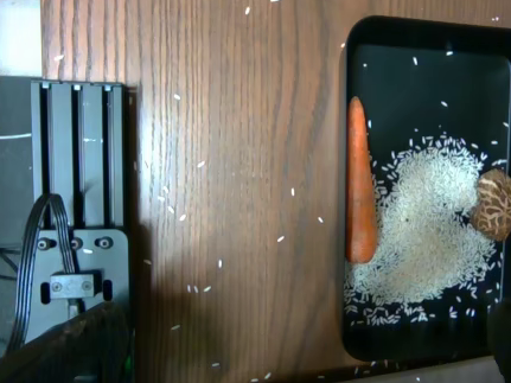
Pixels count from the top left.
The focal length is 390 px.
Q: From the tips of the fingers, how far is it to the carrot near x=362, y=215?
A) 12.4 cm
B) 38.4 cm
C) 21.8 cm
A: C) 21.8 cm
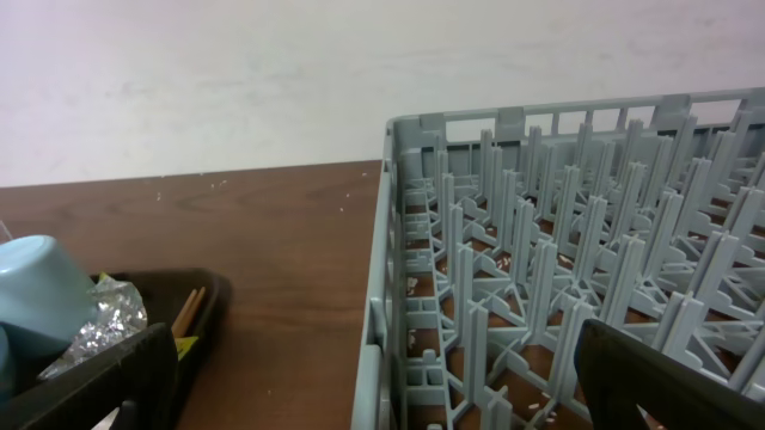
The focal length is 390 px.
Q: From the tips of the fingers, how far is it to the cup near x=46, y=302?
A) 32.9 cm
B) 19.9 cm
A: A) 32.9 cm
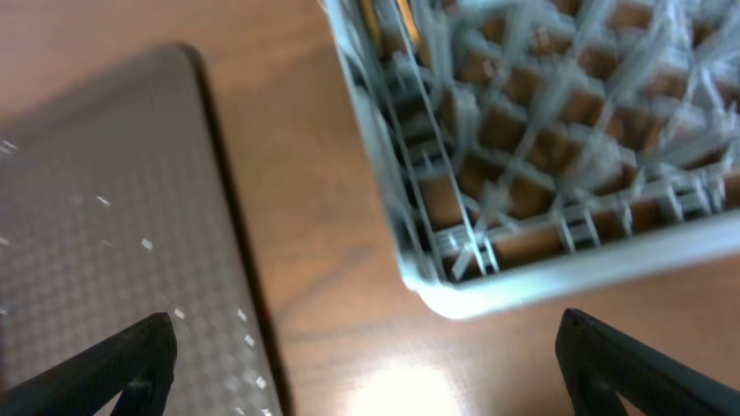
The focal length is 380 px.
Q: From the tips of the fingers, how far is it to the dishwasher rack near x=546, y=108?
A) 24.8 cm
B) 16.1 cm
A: A) 24.8 cm
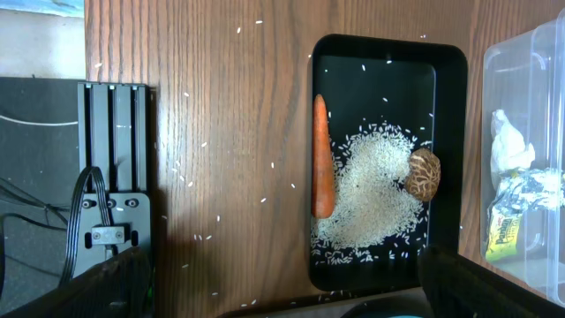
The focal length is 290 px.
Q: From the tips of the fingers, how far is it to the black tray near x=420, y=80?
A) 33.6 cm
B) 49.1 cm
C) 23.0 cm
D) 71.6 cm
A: A) 33.6 cm
